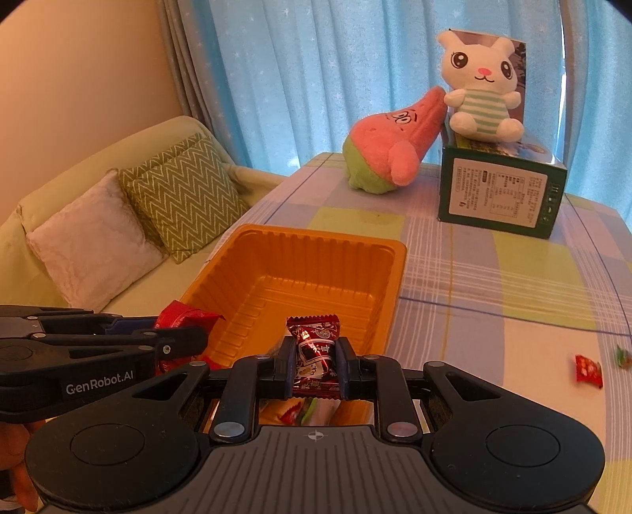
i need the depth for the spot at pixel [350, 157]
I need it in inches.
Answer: Around 20.3 inches.
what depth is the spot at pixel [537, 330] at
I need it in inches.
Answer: Around 10.8 inches.
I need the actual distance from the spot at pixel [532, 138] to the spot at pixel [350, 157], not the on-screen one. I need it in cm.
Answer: Around 36.1 centimeters.
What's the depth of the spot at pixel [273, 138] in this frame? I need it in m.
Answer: Around 1.153 meters.
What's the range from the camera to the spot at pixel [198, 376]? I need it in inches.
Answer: Around 3.2 inches.
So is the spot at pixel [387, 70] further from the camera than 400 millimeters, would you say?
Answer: Yes.
